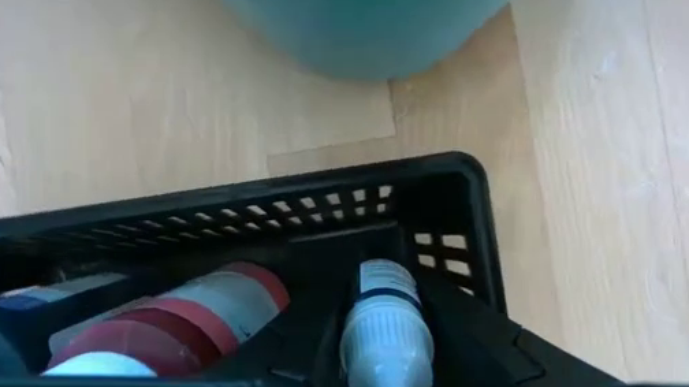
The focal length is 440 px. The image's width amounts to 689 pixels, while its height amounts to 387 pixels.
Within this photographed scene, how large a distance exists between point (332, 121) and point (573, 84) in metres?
0.09

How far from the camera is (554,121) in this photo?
157 mm

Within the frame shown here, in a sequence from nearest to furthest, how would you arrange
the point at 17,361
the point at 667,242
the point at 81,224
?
the point at 17,361
the point at 81,224
the point at 667,242

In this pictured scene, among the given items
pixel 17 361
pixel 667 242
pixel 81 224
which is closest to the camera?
pixel 17 361

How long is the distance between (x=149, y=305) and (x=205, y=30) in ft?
0.35

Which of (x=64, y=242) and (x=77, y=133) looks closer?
(x=64, y=242)

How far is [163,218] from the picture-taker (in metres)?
0.11

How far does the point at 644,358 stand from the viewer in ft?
0.50

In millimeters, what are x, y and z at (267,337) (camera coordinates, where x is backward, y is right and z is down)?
(-70, -12, 23)

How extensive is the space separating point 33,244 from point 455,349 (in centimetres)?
10.4

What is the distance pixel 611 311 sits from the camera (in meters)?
0.15

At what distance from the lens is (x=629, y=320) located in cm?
15.3

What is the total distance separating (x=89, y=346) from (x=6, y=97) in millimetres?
131

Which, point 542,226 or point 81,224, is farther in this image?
point 542,226

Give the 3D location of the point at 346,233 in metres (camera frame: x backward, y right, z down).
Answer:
(-0.152, 0.001, 0.014)

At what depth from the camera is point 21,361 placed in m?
0.08

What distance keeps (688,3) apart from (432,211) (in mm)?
124

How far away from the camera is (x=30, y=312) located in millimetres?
89

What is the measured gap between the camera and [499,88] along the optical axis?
0.519 ft

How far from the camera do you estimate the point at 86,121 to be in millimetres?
159

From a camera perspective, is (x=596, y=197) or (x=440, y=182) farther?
(x=596, y=197)

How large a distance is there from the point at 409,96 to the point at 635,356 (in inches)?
4.74

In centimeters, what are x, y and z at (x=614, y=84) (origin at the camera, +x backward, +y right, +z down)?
(-15.8, 9.5, -3.8)
